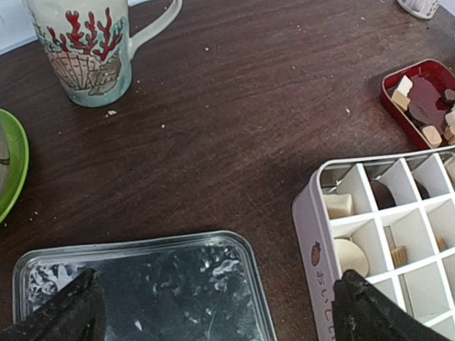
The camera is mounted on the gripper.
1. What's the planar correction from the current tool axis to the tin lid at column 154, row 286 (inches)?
left by 1.9; down by 4.0
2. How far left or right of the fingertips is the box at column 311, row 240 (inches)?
right by 2.7
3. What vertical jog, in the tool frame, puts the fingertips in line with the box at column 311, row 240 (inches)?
down by 2.9
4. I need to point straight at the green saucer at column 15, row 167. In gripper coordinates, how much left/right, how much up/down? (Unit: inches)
left by 7.1; down by 1.5
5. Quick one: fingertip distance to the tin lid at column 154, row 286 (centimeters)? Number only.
13.5
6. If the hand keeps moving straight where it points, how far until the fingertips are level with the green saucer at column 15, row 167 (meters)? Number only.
0.131
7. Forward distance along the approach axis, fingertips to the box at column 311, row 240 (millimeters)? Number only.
96
